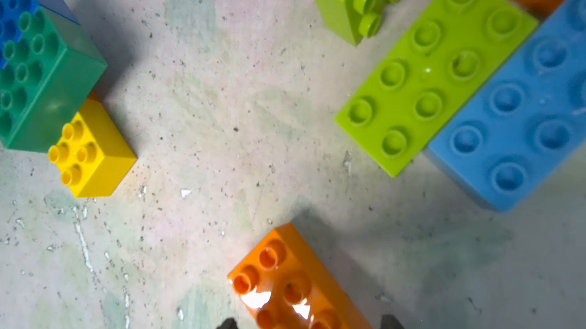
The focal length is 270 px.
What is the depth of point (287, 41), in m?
0.133
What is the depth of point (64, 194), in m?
0.184
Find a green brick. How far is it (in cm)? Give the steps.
Location: (470, 29)
Endpoints: (400, 38), (466, 101)
Size in pixels = √((466 - 400)² + (101 - 38)²) = 91 px
Physical size ≈ 3.1 cm
Depth = focal length · physical size / size in pixels = 270 · 3.1 / 91 = 9.2 cm
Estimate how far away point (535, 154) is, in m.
0.081
